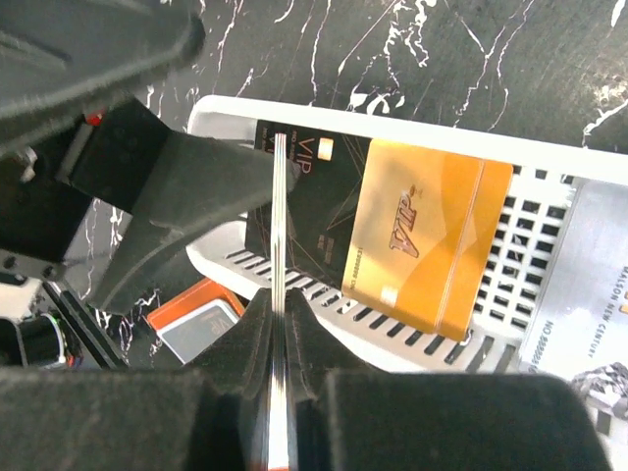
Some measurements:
Of point (529, 42) and point (25, 333), the one sitting further away is point (25, 333).
distance from point (269, 97) to point (529, 42) is roughly 5.5 in
Point (524, 182) has a depth from the camera of 7.2 in.
The depth of point (454, 35) is 7.6 in.
